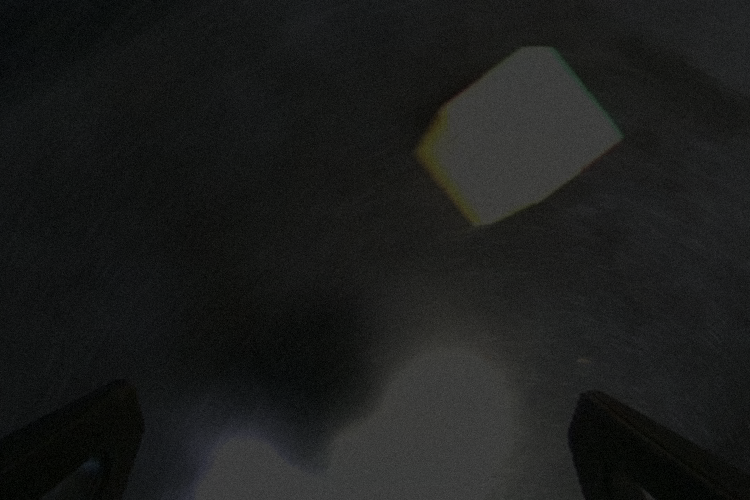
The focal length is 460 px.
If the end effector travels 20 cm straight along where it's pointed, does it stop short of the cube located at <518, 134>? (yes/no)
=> no
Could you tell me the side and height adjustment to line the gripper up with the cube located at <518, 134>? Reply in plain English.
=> The offset is 6.6 cm to the right and 2.8 cm up.
